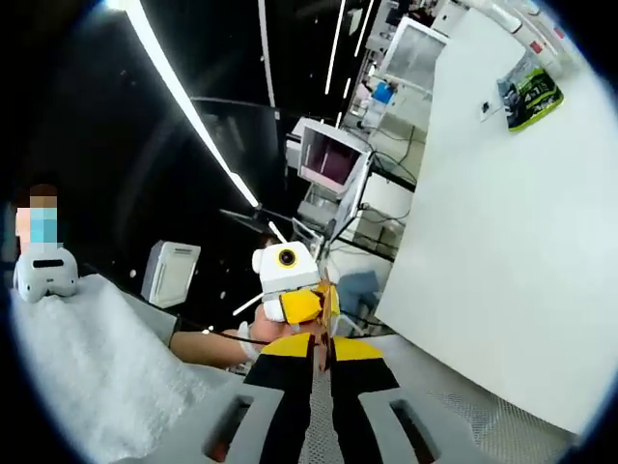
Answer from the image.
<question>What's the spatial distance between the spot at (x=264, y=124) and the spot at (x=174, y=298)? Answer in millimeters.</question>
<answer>I get 3176 mm.</answer>
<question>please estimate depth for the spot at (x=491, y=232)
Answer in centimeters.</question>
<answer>Estimated at 17.6 cm.</answer>
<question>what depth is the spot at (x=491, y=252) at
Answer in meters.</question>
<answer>It's roughly 0.168 m from the lens.</answer>
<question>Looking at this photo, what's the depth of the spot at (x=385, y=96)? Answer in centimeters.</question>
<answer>Maybe 215.1 cm.</answer>
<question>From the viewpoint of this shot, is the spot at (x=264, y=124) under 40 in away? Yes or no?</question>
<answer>Yes.</answer>
